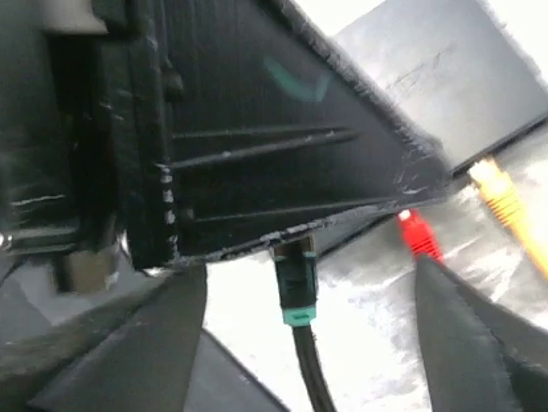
With the gripper not moving, is it right or left that the red plug at <417, 235> must go in the image to align with it?
left
Should the gripper move right or left so that it ends up closer to the yellow plug at <497, 188>?
right
